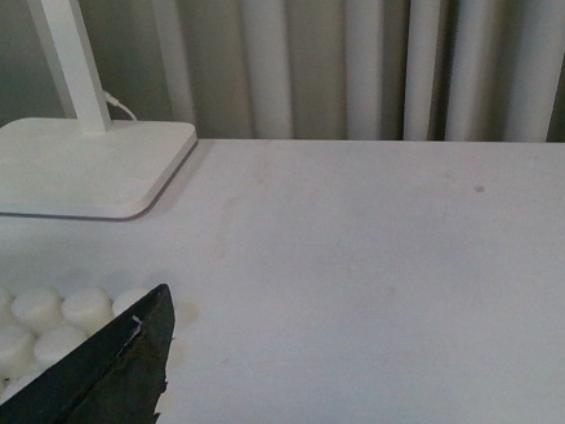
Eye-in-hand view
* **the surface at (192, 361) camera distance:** 31.7 cm
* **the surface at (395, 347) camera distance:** 31.2 cm
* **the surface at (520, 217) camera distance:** 41.0 cm
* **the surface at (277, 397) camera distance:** 29.1 cm
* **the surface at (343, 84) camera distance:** 57.6 cm
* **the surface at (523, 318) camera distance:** 32.0 cm
